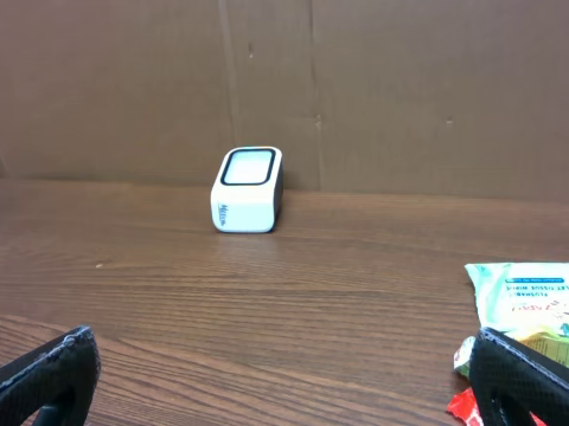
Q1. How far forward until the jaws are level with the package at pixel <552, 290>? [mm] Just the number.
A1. 207

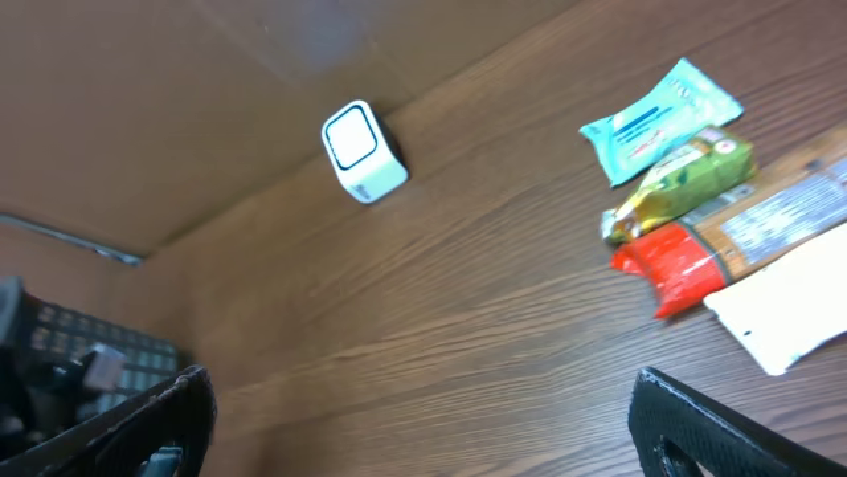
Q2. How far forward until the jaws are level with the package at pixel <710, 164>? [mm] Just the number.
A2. 297

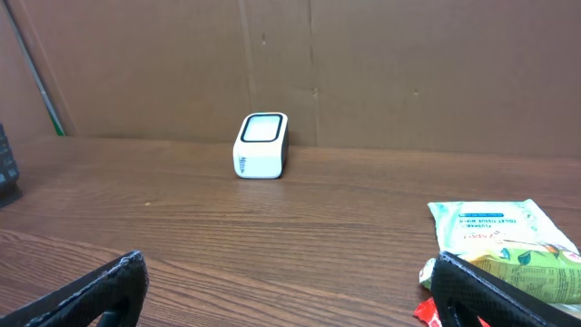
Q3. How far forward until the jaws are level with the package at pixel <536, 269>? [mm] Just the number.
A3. 119

